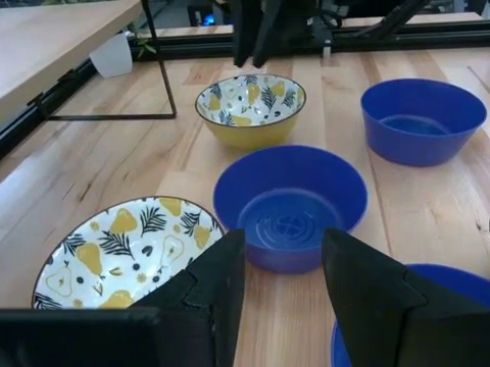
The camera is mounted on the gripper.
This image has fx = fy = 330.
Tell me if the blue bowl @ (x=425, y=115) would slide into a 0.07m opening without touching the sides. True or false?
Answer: false
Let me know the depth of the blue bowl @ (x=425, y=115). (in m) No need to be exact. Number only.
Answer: 0.39
